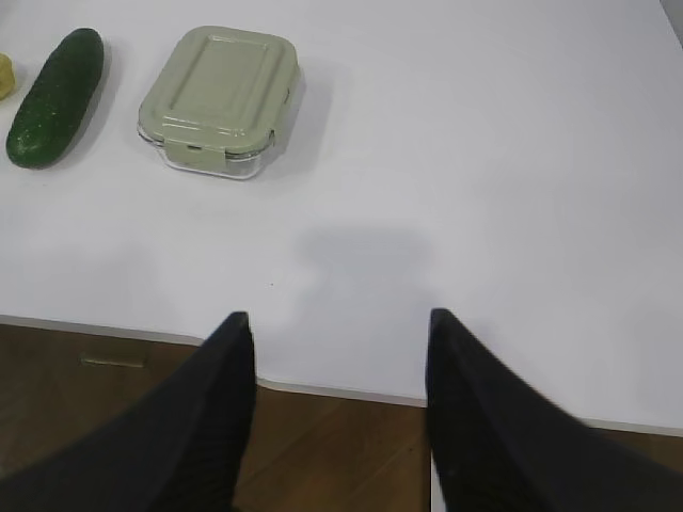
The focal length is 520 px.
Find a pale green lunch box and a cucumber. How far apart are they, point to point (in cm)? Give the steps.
Pale green lunch box: at (217, 107), depth: about 40.9 cm
Cucumber: at (48, 117), depth: about 42.1 cm
Difference across the image: about 13.7 cm
Depth difference = 42.1 - 40.9 = 1.2 cm
Straight-line distance = sqrt(difference across the image^2 + depth difference^2) = sqrt(13.7^2 + 1.2^2) = 13.8 cm
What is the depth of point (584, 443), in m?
0.07
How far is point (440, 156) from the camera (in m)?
0.48
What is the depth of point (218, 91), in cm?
41.9
